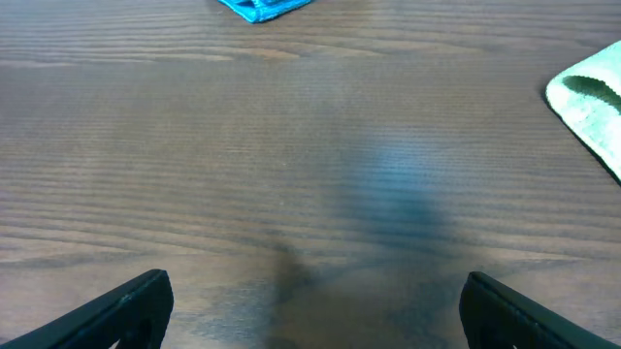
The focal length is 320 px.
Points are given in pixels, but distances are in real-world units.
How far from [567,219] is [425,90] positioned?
130mm

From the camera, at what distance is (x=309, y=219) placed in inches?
7.91

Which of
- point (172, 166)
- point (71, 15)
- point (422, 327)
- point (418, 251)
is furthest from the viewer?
point (71, 15)

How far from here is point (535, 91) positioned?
24.2 centimetres

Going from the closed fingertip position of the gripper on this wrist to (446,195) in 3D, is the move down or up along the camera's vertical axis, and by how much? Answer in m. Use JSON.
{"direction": "up", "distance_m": 0.021}

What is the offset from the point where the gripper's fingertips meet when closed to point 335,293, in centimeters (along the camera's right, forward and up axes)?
(1.4, 8.2, -3.3)

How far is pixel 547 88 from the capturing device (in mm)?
236

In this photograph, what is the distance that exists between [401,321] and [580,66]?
0.223 m

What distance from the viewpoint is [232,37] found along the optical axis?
30.2 centimetres

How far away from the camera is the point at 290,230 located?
0.649 feet

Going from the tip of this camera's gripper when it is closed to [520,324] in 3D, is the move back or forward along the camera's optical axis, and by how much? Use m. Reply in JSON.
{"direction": "back", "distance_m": 0.027}

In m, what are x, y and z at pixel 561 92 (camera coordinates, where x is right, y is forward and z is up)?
(0.185, 0.233, 0.062)

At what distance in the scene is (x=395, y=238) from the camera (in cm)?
19.1

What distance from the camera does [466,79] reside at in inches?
9.97

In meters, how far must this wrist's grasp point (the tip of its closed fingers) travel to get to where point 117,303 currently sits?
0.050

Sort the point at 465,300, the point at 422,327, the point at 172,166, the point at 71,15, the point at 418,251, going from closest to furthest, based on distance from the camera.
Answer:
the point at 465,300
the point at 422,327
the point at 418,251
the point at 172,166
the point at 71,15

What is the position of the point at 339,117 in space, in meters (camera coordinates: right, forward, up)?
(0.020, 0.241, 0.044)

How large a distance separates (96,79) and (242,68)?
5.32 inches

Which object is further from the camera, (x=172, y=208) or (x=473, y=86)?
(x=473, y=86)

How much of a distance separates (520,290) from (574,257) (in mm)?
40

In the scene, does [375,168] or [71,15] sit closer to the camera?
[375,168]

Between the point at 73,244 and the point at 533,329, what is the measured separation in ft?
0.804

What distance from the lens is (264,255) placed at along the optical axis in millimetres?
191

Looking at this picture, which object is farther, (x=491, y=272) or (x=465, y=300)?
(x=491, y=272)

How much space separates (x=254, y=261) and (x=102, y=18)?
0.324 metres

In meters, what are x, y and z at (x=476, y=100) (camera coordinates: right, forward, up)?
(0.126, 0.241, 0.058)

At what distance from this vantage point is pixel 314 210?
0.204 meters
